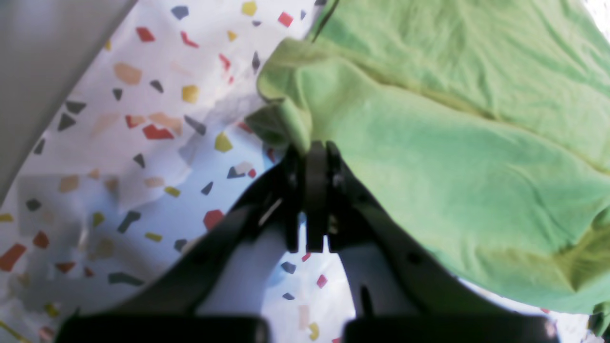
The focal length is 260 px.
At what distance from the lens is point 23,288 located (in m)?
0.142

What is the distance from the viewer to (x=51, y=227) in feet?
0.478

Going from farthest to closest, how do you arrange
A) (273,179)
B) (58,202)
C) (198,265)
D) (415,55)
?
(415,55) > (58,202) > (273,179) > (198,265)

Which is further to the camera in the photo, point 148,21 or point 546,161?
point 546,161

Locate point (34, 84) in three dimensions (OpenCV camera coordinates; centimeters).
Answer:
(-15.9, -5.2, 14.5)

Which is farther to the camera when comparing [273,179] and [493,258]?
[493,258]

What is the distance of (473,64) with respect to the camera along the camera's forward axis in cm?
20.2

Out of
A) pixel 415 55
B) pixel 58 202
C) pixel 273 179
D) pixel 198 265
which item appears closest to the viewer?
pixel 198 265

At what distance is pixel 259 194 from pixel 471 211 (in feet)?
0.602

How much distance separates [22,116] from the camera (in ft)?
0.471

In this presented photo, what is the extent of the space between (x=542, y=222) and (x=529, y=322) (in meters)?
0.237

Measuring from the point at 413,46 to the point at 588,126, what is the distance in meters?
0.179

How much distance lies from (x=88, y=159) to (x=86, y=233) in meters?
0.044

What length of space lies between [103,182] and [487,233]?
10.81 inches

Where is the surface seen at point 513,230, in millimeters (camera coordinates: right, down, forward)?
(166, 46, 210)

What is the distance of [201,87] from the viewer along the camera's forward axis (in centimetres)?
17.1

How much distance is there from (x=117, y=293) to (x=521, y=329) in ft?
0.645

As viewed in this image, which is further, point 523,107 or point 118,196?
point 523,107

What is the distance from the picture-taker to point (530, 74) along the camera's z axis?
21.5 cm

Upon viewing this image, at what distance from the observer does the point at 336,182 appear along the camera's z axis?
9.6 centimetres

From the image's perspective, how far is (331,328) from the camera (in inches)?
7.33

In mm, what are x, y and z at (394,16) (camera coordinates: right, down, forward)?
(63, -118, 193)

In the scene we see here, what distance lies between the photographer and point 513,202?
0.206m
